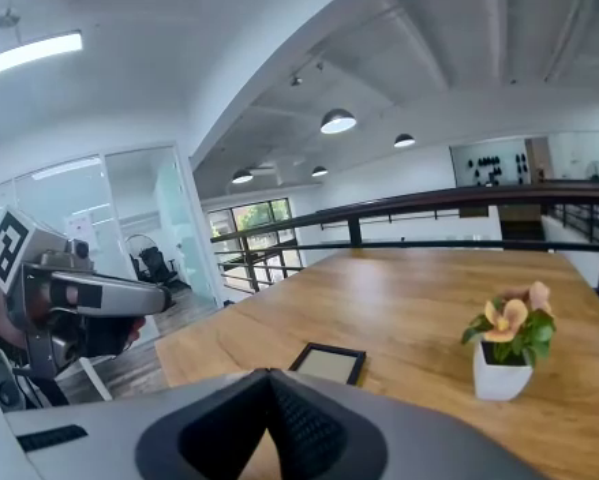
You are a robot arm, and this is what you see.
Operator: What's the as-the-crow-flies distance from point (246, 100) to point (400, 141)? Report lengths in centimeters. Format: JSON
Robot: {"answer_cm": 445.7}
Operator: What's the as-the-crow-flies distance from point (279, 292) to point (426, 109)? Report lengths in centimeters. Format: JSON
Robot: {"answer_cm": 556.3}
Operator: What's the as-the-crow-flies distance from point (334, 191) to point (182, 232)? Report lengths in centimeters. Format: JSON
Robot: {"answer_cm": 510.1}
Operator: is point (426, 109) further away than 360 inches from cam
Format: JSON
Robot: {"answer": false}
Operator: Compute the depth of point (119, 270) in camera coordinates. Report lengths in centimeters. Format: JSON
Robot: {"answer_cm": 178.6}
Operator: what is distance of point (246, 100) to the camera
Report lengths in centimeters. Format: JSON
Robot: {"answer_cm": 167.0}
